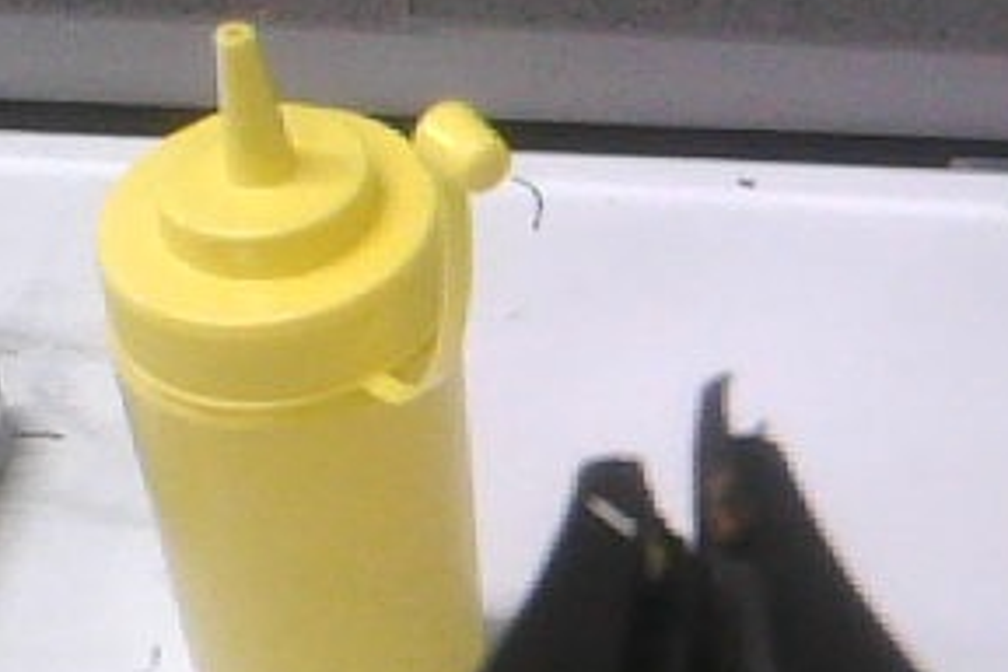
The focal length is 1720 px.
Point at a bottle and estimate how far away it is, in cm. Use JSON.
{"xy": [288, 243], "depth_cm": 28.5}
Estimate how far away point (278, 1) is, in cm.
53.3
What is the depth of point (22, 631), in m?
0.42
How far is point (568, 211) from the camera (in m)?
0.55
